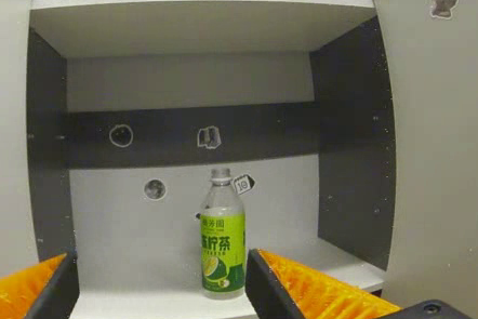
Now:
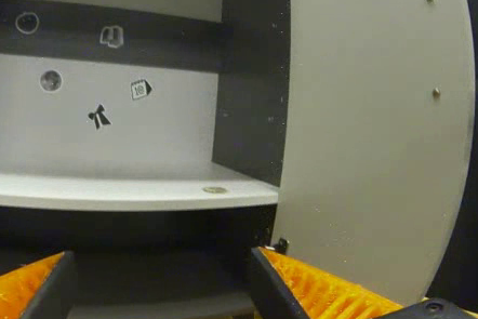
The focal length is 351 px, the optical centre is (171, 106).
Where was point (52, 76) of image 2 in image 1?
[155, 184]
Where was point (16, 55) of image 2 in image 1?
[116, 169]
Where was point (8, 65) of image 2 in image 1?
[109, 180]
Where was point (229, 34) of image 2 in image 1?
[324, 111]
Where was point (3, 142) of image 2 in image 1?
[117, 259]
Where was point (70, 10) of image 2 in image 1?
[162, 116]
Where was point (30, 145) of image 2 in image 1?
[144, 249]
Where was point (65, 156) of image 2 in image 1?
[179, 255]
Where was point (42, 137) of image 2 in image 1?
[155, 242]
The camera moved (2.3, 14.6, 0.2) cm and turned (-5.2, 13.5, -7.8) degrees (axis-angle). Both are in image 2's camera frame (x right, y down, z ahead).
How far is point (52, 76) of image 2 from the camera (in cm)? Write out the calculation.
Match in image 1: (155, 184)
Lens distortion: too large to triangulate
Depth ~ 58.1 cm
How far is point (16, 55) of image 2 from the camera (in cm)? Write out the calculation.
Match in image 1: (116, 169)
Lens distortion: too large to triangulate
Depth ~ 55.8 cm
